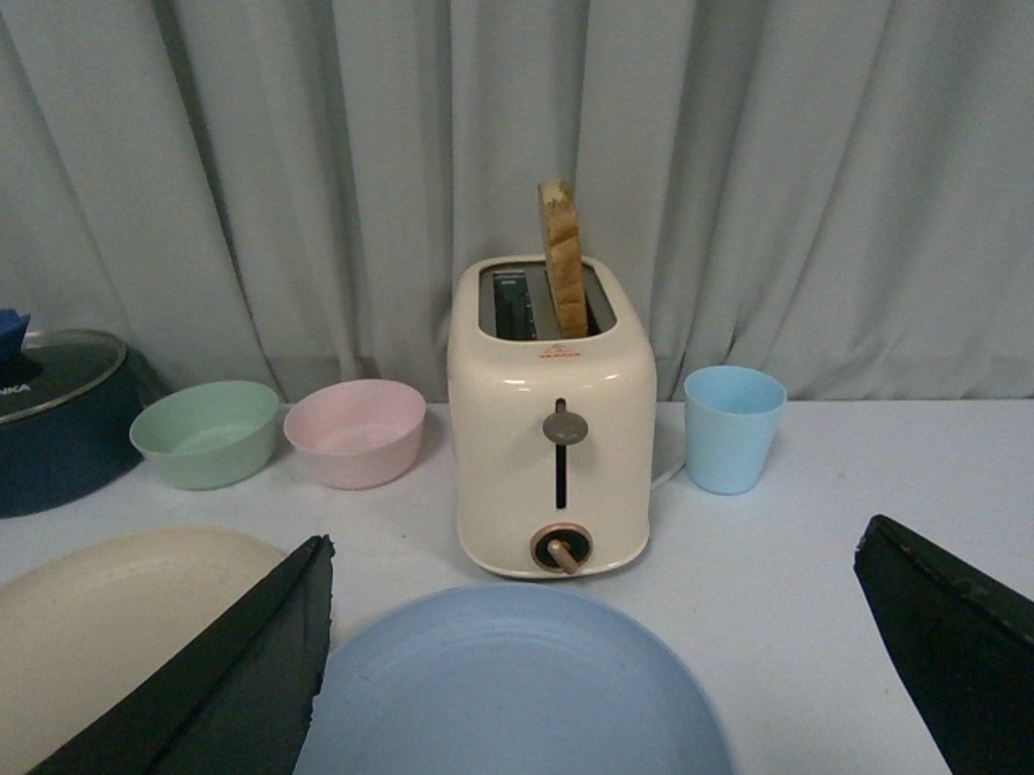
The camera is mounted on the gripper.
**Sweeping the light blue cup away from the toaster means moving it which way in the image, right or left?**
Right

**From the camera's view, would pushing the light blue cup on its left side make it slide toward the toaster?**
No

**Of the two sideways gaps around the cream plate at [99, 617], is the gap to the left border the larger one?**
No

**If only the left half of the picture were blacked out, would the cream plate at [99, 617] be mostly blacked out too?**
Yes

